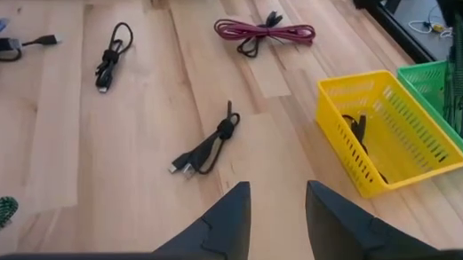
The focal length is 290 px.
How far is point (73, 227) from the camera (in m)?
0.268
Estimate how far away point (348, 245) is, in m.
0.070
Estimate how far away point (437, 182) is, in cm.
35.3
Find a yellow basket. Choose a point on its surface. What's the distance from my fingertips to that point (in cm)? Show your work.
Where the fingertips would meet: pixel (281, 192), depth ≈ 10.9 cm
Yellow basket: pixel (414, 153), depth ≈ 35.5 cm
Ahead = object depth − fingertip depth = 35.5 − 10.9 = 24.6 cm
Right of the fingertips ≈ 18.9 cm
Down from the fingertips ≈ -0.6 cm
Distance = √(ahead² + right² + down²) = √(24.6² + 18.9² + (-0.6)²) = 31.0 cm
